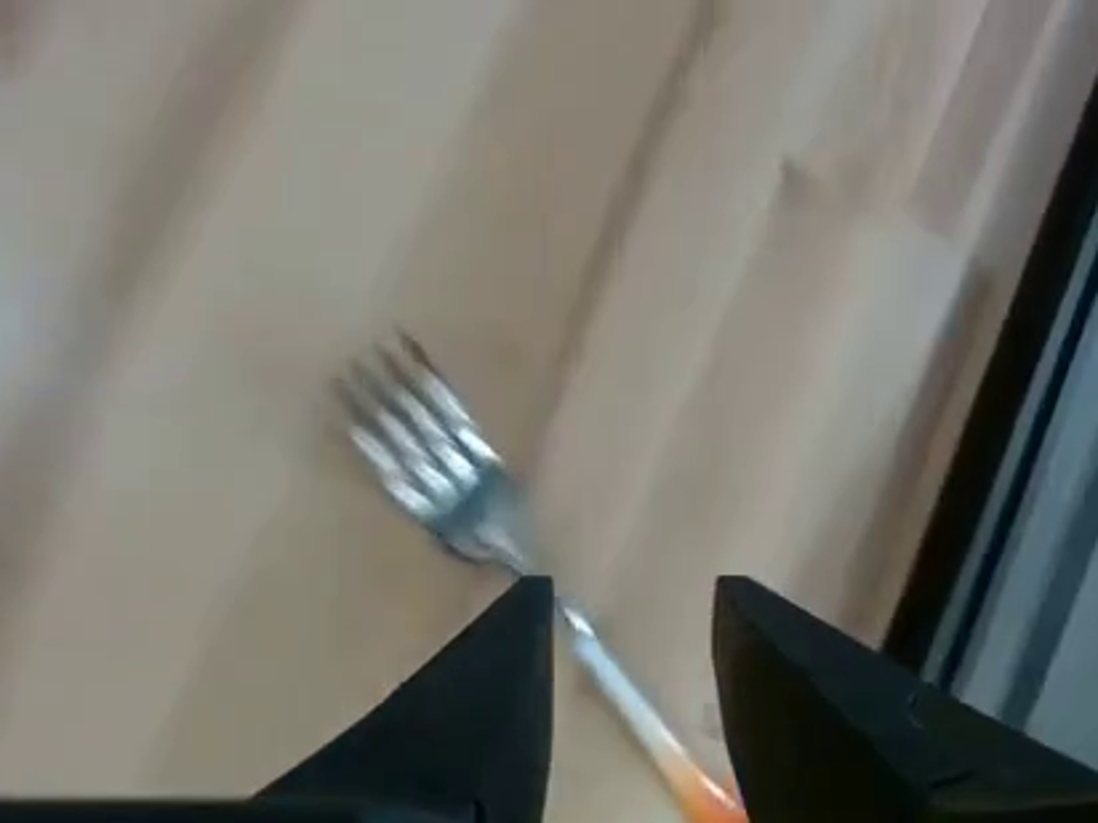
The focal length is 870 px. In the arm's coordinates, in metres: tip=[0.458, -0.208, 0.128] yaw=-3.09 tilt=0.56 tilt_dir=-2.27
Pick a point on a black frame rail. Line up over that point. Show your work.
Black frame rail: pixel (1059, 374)
Where the gripper would land: (422, 568)
Offset right in the picture ≈ 0.215 m
Offset up in the picture ≈ 0.062 m
Picture right, in the arm's axes = (cos(yaw), sin(yaw)) = (cos(-3.09), sin(-3.09)) = (-0.999, -0.052)
Picture up, in the arm's axes = (-sin(yaw), cos(yaw)) = (0.052, -0.999)
Move = offset right · picture right + offset up · picture up = 0.215 · (-0.999, -0.052) + 0.062 · (0.052, -0.999) = (-0.212, -0.073) m
New position = tip + move = (0.458, -0.208) + (-0.212, -0.073) = (0.246, -0.281) m
Length of the move = √((-0.212)² + (-0.073)²) = 0.224 m
Lined up before moving (within 0.02 m)? 0.224 ≥ 0.02, so no
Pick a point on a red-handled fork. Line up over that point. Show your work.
Red-handled fork: pixel (441, 475)
Where the gripper would land: (422, 568)
Offset right in the picture ≈ 0.004 m
Offset up in the picture ≈ 0.023 m
Picture right, in the arm's axes = (cos(yaw), sin(yaw)) = (cos(-3.09), sin(-3.09)) = (-0.999, -0.052)
Picture up, in the arm's axes = (-sin(yaw), cos(yaw)) = (0.052, -0.999)
Move = offset right · picture right + offset up · picture up = 0.004 · (-0.999, -0.052) + 0.023 · (0.052, -0.999) = (-0.003, -0.023) m
New position = tip + move = (0.458, -0.208) + (-0.003, -0.023) = (0.455, -0.231) m
Length of the move = √((-0.003)² + (-0.023)²) = 0.023 m
Lined up before moving (within 0.02 m)? 0.023 ≥ 0.02, so no
